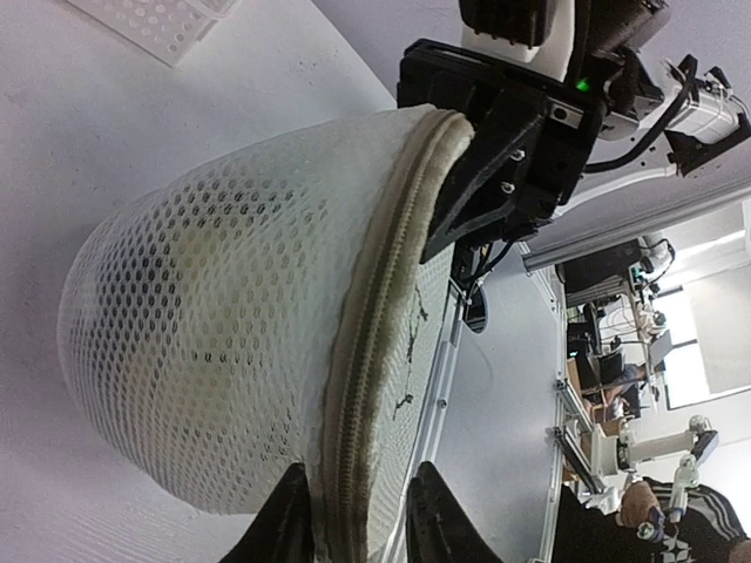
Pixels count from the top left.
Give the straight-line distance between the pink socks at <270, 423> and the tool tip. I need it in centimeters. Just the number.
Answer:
Not in view.
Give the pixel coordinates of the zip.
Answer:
<366, 353>
